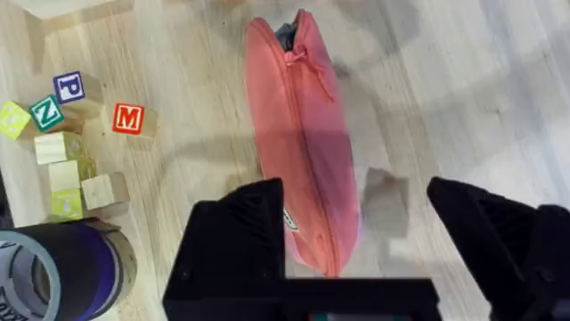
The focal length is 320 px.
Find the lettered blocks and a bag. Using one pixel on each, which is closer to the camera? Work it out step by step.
Lettered blocks: pixel (67, 134), depth ≈ 33.1 cm
Bag: pixel (303, 144), depth ≈ 24.8 cm
Comparison: 24.8 < 33.1
Closer: bag
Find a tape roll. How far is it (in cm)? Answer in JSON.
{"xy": [62, 268], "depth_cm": 25.4}
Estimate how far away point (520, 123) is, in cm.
33.0
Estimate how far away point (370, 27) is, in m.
0.34
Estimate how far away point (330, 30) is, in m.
0.34
